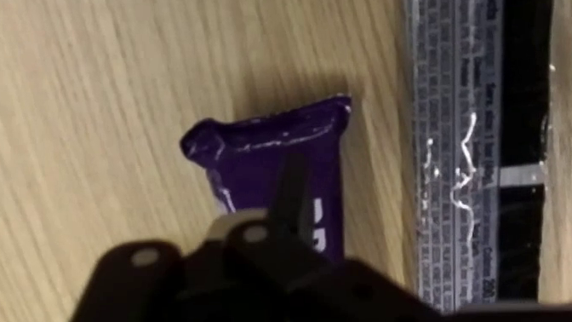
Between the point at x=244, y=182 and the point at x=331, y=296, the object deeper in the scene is the point at x=244, y=182.
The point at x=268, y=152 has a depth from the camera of 17.2 centimeters.
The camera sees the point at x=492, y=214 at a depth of 16.9 centimeters.
